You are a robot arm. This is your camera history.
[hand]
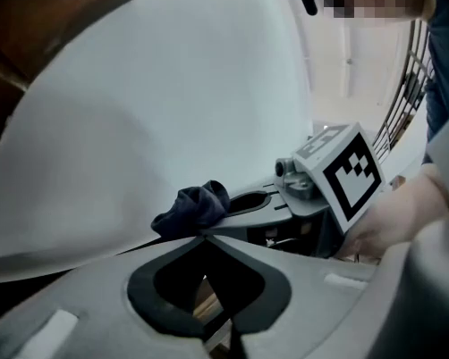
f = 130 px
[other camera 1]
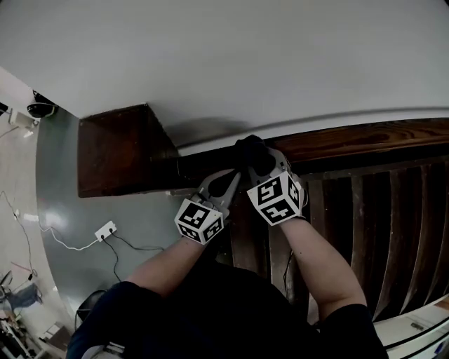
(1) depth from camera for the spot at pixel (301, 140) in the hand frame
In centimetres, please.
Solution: 137 centimetres
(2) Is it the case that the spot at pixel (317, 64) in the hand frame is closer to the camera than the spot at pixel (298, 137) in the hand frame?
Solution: nope
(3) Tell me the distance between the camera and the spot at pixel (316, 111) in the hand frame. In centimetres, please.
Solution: 371 centimetres
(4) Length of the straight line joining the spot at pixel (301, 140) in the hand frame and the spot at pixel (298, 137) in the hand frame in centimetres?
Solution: 32 centimetres
